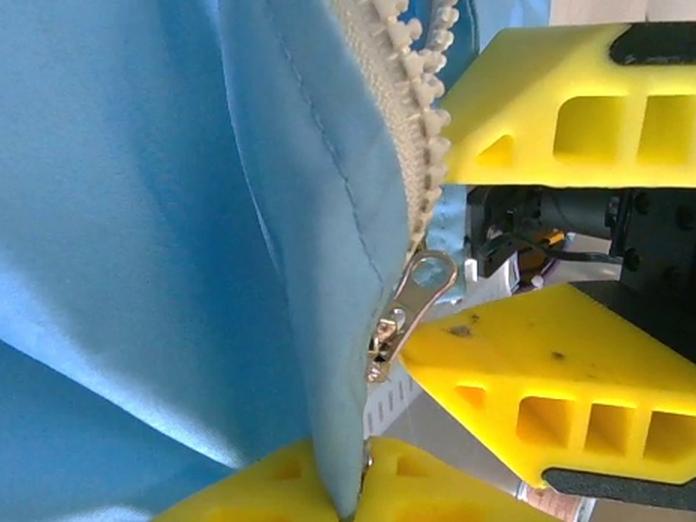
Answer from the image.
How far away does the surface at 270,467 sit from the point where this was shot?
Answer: 8.2 centimeters
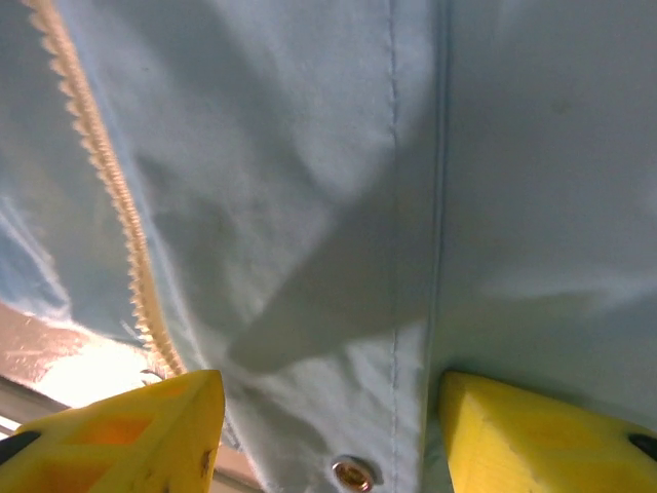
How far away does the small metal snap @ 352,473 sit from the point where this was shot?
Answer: 10.4 centimeters
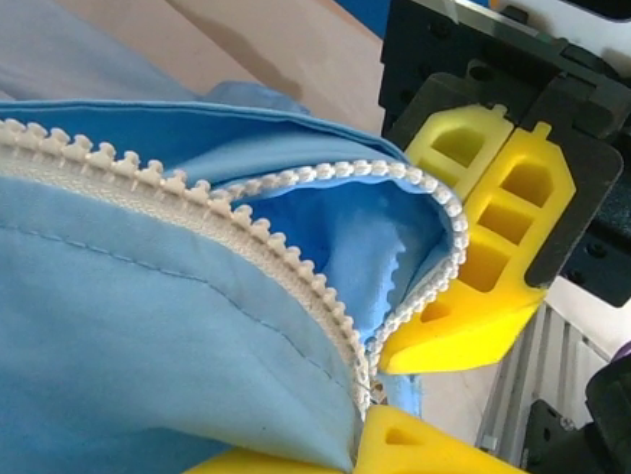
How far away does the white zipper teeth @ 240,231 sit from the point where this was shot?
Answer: 7.6 centimeters
